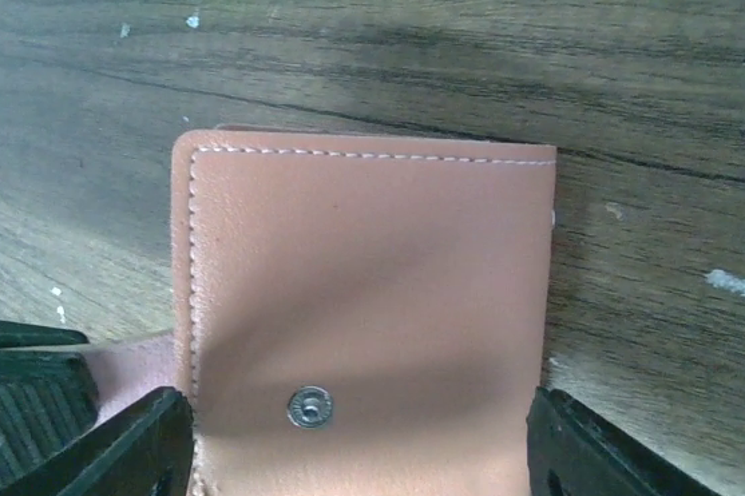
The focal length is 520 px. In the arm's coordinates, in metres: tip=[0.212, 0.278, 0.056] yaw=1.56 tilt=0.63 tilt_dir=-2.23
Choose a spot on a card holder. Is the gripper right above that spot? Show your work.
Card holder: at (361, 276)
Spot straight below the gripper: (378, 407)
Gap right in the picture ≈ -0.002 m
Gap up in the picture ≈ 0.026 m
Picture right, in the arm's axes = (cos(yaw), sin(yaw)) = (cos(1.56), sin(1.56)) = (0.011, 1.000)
Picture up, in the arm's axes = (-sin(yaw), cos(yaw)) = (-1.000, 0.011)
Move = gap right × picture right + gap up × picture up = -0.002 × (0.011, 1.000) + 0.026 × (-1.000, 0.011) = (-0.026, -0.002) m
Goal = tip + move = (0.212, 0.278) + (-0.026, -0.002) = (0.186, 0.276) m
Distance to move = √((-0.026)² + (-0.002)²) = 0.026 m
Lined up (within 0.02 m)? 0.026 ≥ 0.02, so no
